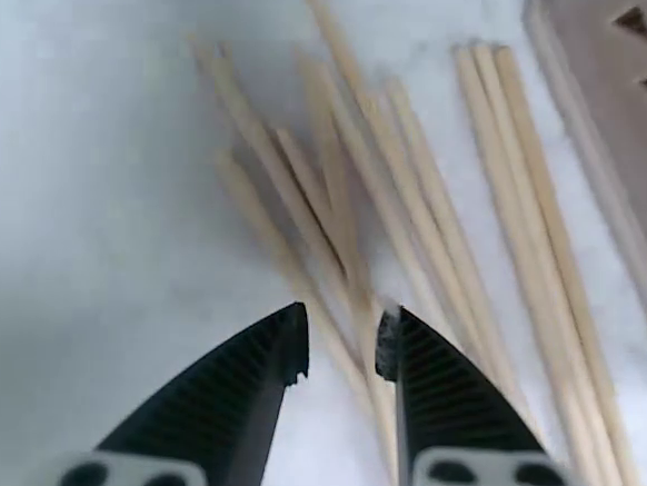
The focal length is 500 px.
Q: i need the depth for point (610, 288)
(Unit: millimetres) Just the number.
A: 153
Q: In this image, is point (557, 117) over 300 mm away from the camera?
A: Nope
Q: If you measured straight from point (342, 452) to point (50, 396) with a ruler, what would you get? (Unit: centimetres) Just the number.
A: 8.6
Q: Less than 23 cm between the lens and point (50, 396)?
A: Yep
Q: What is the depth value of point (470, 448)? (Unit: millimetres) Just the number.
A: 81
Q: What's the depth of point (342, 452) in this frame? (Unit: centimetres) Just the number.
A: 15.1
